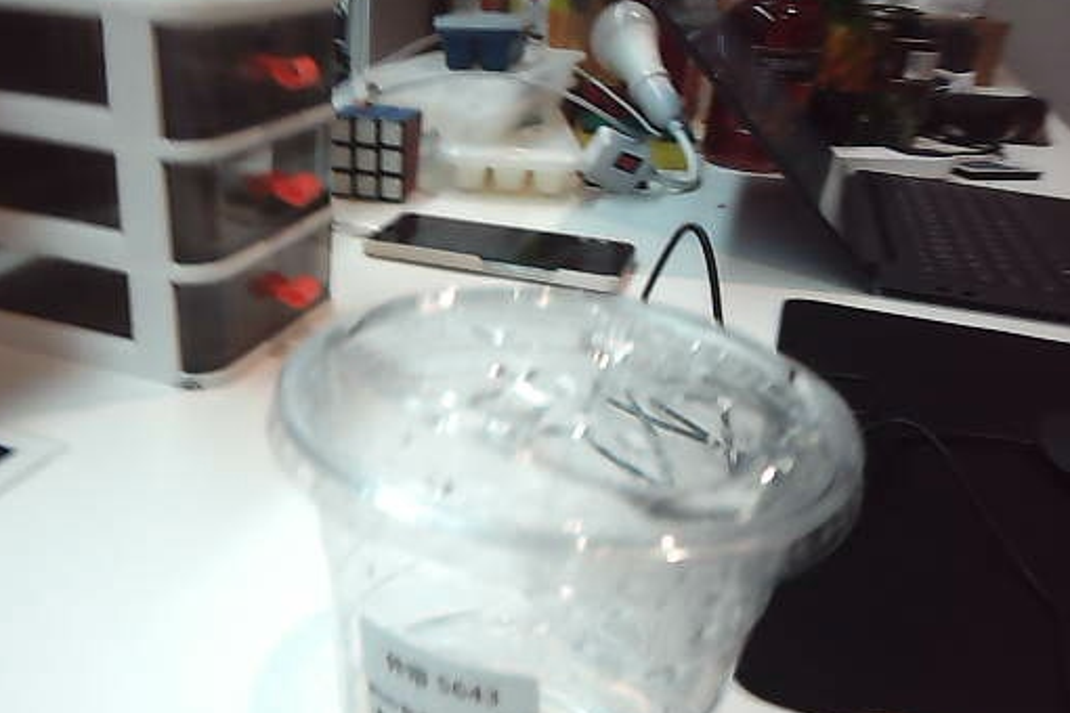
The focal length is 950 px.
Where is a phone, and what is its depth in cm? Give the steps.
Location: (510, 248)
Edge pixels: (371, 232), (633, 270)
Span in pixels = sqrt((633 - 371)^2 + (270 - 232)^2) = 265 px
Physical span: about 16.8 cm
Depth = focal length * physical span / span in pixels = 950 * 16.8 / 265 = 60.2 cm
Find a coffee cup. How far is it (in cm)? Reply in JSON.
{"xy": [563, 598], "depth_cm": 12.8}
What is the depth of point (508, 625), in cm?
13.4
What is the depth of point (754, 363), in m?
0.168
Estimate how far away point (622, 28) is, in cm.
87.2
